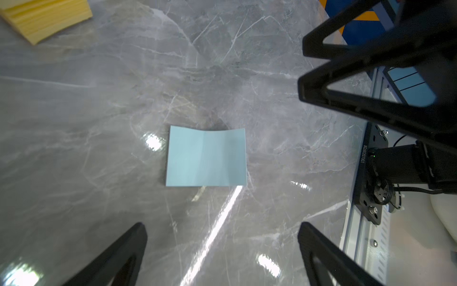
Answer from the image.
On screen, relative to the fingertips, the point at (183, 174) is higher.
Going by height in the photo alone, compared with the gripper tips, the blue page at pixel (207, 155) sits higher.
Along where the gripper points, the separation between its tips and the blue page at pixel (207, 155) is 7.5 cm.
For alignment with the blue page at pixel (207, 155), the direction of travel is left.
